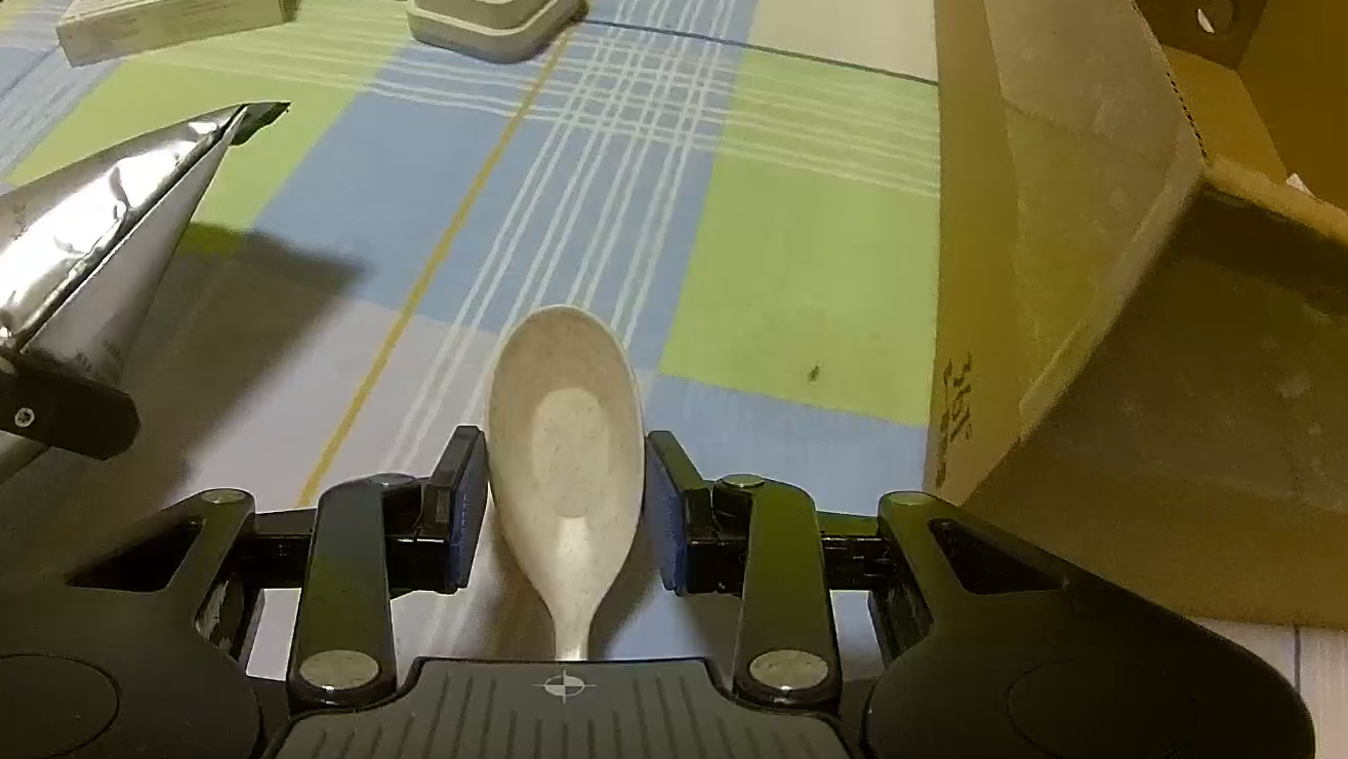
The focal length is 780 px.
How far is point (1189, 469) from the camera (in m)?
0.107
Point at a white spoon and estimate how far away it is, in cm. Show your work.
Location: (565, 439)
Endpoints: (544, 308), (593, 618)
Size in the image = √((593 − 544)² + (618 − 308)²) = 314 px
Actual size ≈ 6.0 cm
Distance from the camera = focal length × actual size / size in the image = 780 × 6.0 / 314 = 14.9 cm
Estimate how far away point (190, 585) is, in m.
0.069
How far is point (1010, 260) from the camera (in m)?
0.152
